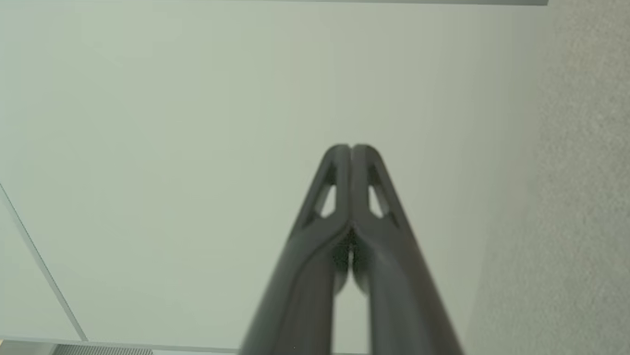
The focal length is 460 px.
[request] Please give distance of the surface at (155, 246) from the surface at (616, 53). Answer in cm.
[reply] 100.6cm.
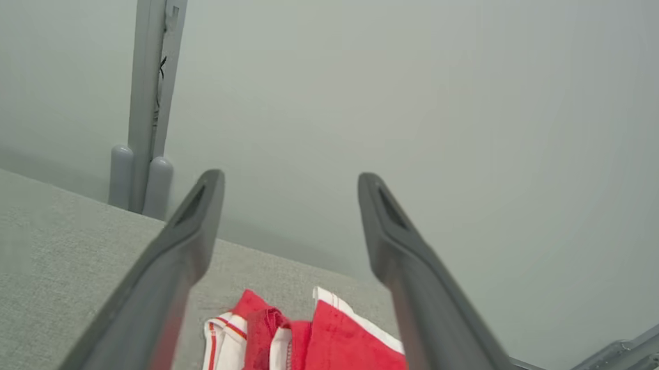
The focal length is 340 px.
[request] Please give distance of the surface at (297, 106) from the surface at (430, 7). Answer in cm.
[reply] 22.5cm.
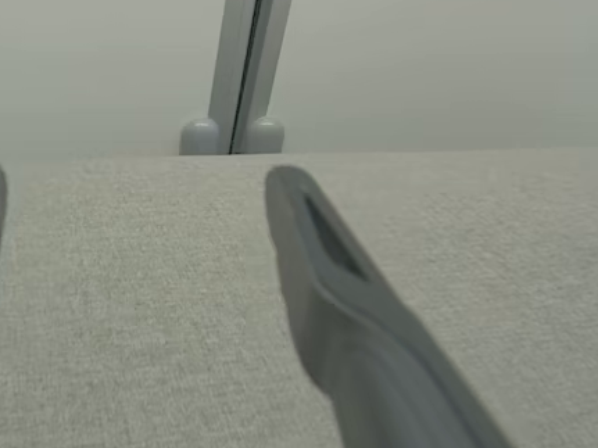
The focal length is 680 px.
[request] Please give distance of the surface at (190, 149) from the surface at (314, 52). Answer in cm.
[reply] 15.8cm.
